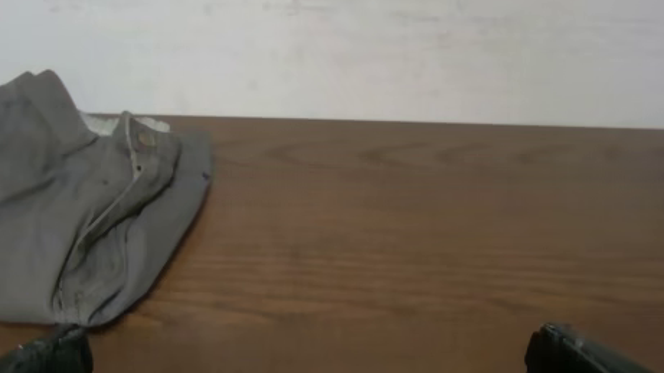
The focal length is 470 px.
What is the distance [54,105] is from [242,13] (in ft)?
0.769

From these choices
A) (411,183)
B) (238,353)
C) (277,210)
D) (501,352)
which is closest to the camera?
(238,353)

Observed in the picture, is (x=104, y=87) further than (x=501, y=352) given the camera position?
Yes

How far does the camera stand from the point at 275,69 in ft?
1.934

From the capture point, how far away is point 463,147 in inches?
23.74

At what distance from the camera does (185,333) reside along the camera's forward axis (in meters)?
0.303

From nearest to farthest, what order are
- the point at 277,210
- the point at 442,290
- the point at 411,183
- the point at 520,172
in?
the point at 442,290 < the point at 277,210 < the point at 411,183 < the point at 520,172

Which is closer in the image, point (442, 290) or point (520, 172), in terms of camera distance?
point (442, 290)

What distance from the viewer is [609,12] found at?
62.8 cm

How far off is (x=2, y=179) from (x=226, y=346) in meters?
0.228

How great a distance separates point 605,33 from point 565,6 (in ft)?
0.258

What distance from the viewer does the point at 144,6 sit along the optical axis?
52.6 centimetres

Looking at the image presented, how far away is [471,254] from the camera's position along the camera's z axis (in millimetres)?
413

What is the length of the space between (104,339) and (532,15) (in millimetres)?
606

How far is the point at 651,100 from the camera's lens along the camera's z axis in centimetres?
71.1

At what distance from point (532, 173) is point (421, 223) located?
7.88 inches

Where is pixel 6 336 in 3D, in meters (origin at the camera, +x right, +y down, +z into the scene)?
(-0.203, 0.094, 0.282)

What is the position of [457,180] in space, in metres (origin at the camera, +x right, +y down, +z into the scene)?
(0.138, -0.006, 0.525)

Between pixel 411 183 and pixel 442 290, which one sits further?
pixel 411 183

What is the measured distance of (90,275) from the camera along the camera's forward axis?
0.963 ft

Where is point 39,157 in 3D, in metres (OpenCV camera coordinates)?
(-0.252, -0.025, 0.390)

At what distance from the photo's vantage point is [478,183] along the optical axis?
0.524 meters

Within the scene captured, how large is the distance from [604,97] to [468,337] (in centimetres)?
52.8
